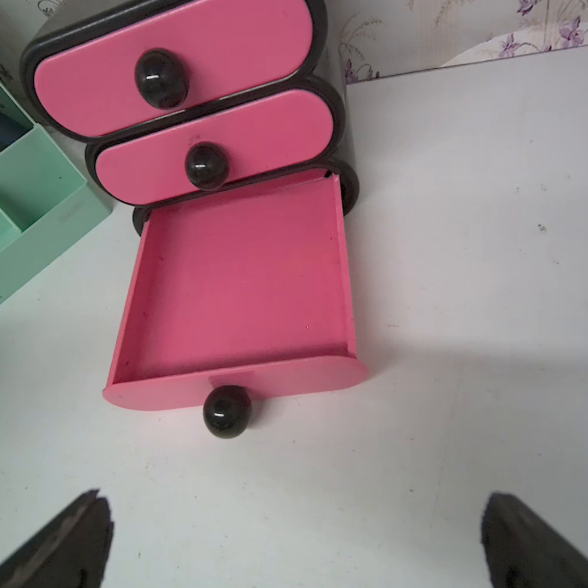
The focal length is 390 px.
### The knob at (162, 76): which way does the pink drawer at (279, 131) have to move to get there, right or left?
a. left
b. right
a

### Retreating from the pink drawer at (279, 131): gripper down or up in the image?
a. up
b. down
b

